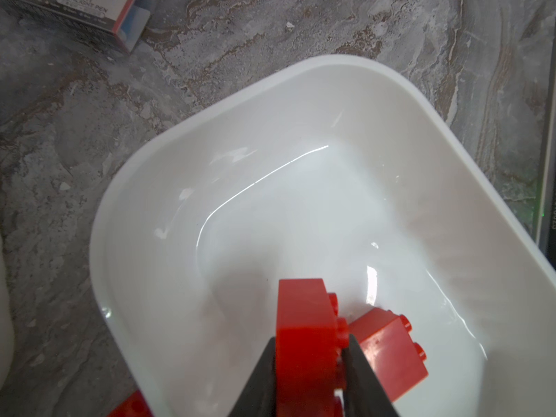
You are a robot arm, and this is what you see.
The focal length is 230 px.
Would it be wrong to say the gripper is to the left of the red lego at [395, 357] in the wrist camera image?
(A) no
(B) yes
(A) no
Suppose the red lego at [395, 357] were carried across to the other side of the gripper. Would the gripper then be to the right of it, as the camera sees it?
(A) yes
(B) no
(A) yes
